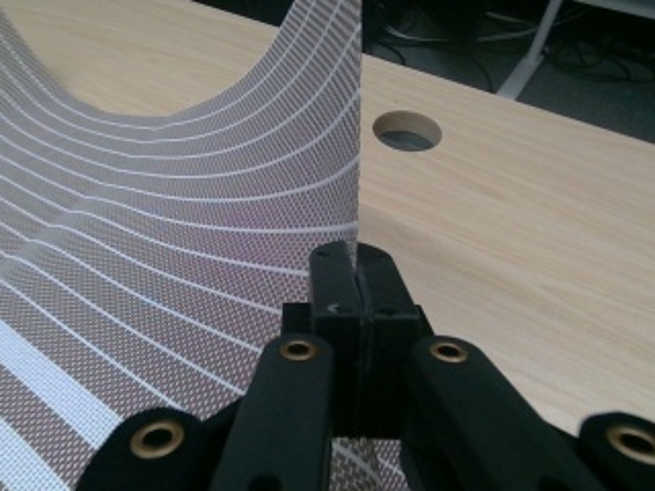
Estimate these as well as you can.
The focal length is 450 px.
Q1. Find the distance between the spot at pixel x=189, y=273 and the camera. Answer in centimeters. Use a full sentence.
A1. The range from the camera to the spot at pixel x=189, y=273 is 22.1 centimeters.

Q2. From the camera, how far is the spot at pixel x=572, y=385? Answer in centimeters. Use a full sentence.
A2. The spot at pixel x=572, y=385 is at a depth of 20.8 centimeters.

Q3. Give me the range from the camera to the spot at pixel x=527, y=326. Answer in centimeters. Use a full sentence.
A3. In this image, the depth of the spot at pixel x=527, y=326 is roughly 22.5 centimeters.

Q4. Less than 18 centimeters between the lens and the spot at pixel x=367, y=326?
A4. yes

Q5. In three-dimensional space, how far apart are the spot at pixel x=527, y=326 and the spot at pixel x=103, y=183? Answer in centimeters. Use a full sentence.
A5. A string stretched from the spot at pixel x=527, y=326 to the spot at pixel x=103, y=183 would measure 25.6 centimeters.

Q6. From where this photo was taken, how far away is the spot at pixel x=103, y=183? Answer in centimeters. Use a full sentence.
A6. The spot at pixel x=103, y=183 has a depth from the camera of 27.0 centimeters.

